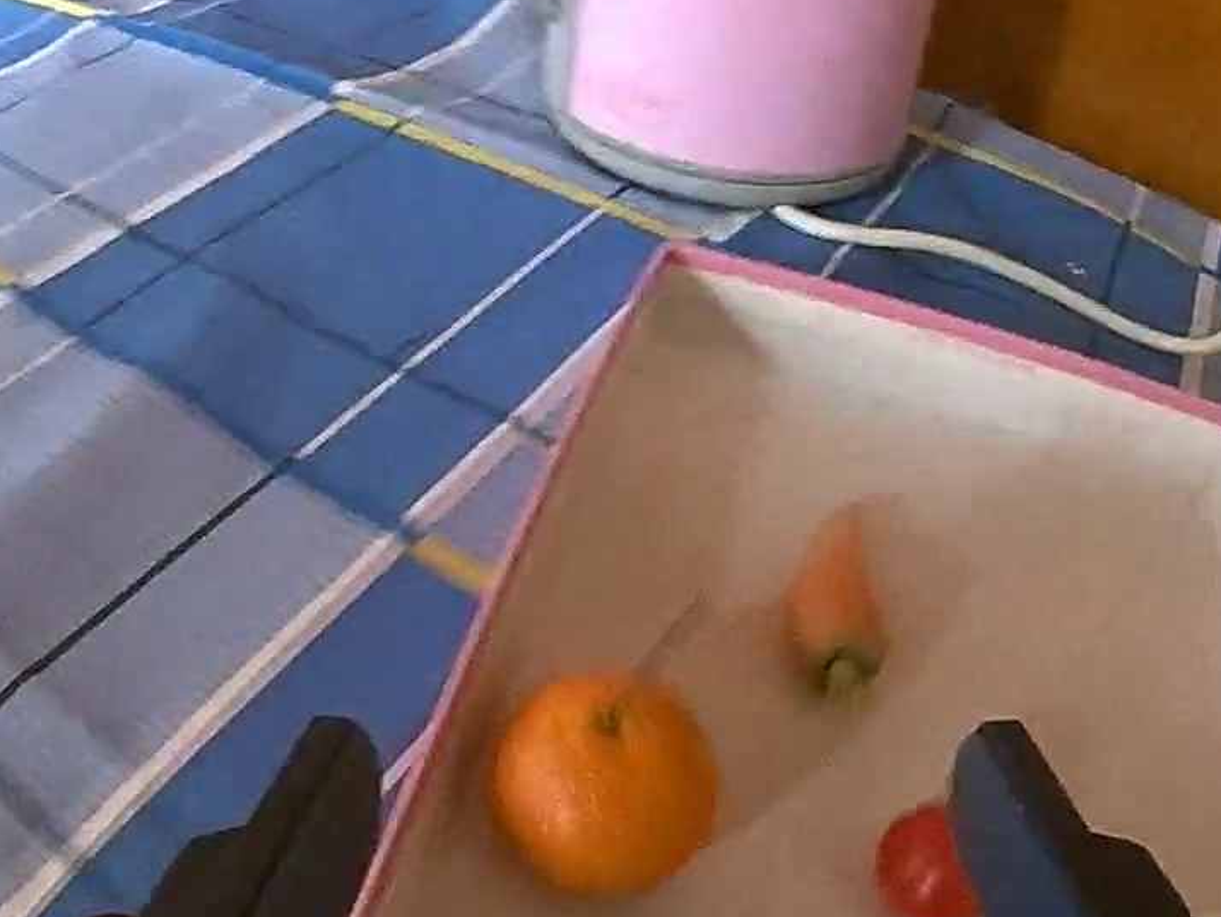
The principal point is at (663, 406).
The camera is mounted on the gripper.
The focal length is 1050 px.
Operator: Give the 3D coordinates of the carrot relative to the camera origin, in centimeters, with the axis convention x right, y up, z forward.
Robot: [3.5, -3.7, 20.8]
